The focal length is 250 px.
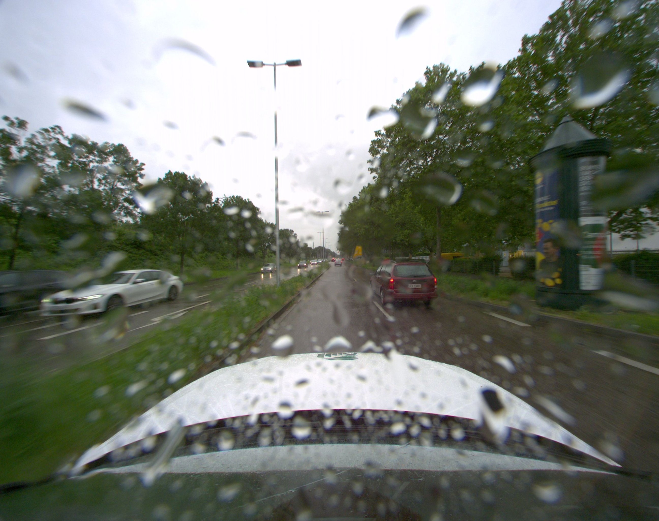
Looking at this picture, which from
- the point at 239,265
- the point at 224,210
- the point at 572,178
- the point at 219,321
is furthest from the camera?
the point at 239,265

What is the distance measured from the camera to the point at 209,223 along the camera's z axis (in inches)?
1156

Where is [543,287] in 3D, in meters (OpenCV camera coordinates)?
(5.98, 0.81, 7.03)

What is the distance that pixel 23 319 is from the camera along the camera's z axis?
793 centimetres

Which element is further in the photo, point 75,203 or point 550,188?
point 75,203

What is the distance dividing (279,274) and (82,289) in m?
6.61

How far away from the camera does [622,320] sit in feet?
16.7

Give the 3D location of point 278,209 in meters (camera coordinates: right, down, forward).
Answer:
(-2.47, -2.15, 10.90)

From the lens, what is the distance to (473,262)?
24872mm

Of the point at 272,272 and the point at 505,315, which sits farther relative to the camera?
the point at 272,272

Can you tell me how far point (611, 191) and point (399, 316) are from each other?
1111cm

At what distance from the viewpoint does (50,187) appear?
11667 mm

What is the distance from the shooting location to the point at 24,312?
818cm

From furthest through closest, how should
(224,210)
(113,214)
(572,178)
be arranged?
(224,210) → (113,214) → (572,178)

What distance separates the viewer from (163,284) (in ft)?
34.2

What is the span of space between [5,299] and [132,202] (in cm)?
2213

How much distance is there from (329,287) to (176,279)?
7368mm

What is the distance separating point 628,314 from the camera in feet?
17.5

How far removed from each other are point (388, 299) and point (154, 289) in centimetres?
916

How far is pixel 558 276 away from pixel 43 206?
20.8 m

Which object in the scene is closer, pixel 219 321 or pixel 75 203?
pixel 219 321

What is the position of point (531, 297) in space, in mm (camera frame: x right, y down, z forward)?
(6688, 1279, 8359)

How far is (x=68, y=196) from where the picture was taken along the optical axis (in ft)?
39.4
